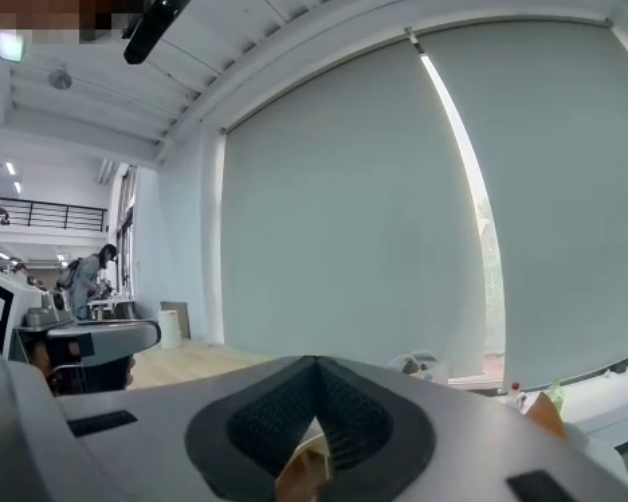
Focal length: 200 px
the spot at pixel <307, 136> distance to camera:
125.5 centimetres.
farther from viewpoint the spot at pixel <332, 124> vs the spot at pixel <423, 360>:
The spot at pixel <332, 124>.
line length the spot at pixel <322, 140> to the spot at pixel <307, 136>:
12.9 centimetres.
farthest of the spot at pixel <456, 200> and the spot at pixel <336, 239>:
The spot at pixel <336, 239>.
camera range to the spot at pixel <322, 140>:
119.6 centimetres.
